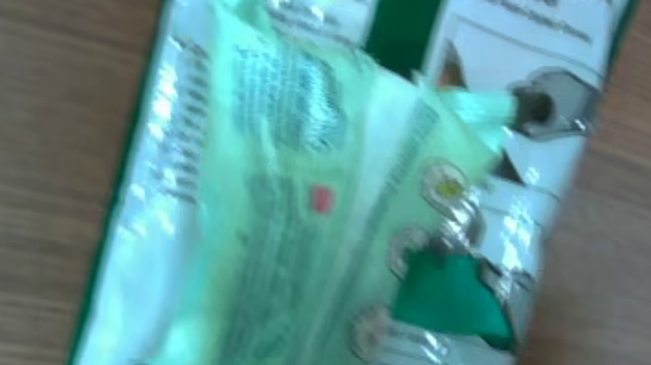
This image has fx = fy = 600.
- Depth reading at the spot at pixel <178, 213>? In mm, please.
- 142 mm.
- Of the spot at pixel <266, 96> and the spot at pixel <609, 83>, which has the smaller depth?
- The spot at pixel <266, 96>.
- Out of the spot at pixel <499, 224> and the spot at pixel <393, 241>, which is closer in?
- The spot at pixel <393, 241>.
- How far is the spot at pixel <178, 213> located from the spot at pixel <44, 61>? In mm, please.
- 50 mm.
